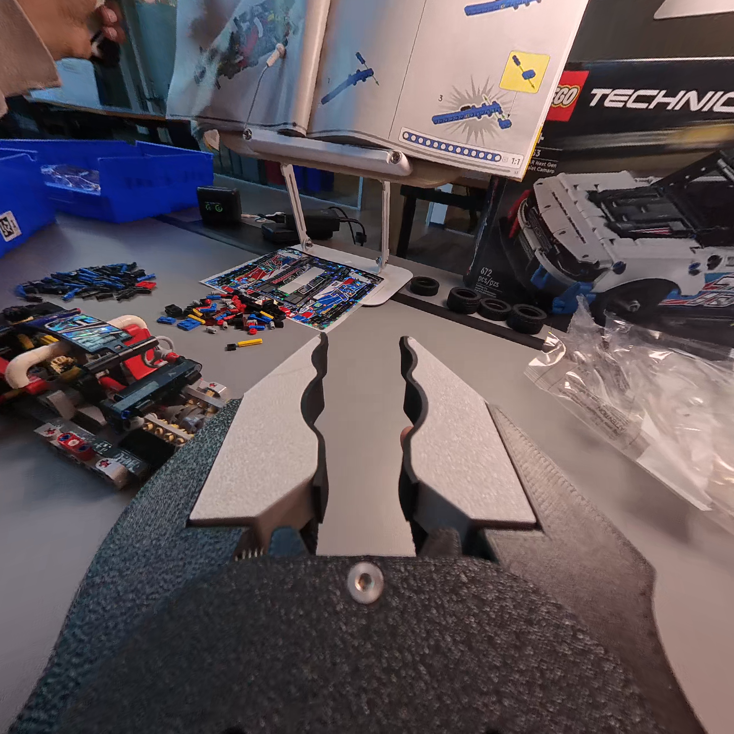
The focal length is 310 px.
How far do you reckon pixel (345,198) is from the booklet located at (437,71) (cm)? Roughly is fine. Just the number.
475

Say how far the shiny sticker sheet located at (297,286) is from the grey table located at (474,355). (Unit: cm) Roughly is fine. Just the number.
25

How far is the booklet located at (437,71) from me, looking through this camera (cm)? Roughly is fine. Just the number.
31

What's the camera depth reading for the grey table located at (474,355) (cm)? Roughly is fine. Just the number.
34

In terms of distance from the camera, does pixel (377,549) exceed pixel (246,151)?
no

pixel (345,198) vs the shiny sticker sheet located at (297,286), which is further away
pixel (345,198)

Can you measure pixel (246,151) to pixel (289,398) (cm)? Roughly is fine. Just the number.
44

